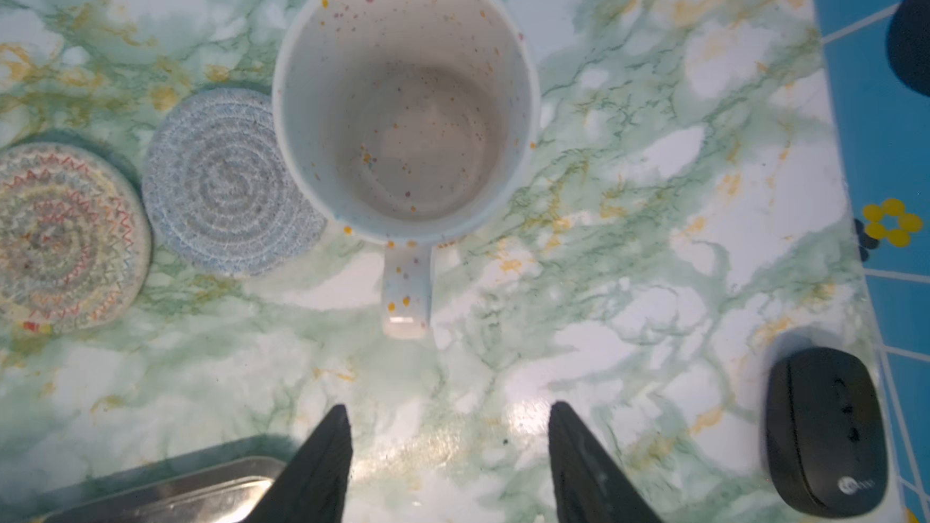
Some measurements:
Prompt: The speckled mug located at [407, 103], left of the hand or right of it? Return JSON.
Response: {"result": "left"}

Prompt: gripper pushed 30 cm where it points... still short of the speckled mug located at [407, 103]? Return JSON.
Response: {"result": false}

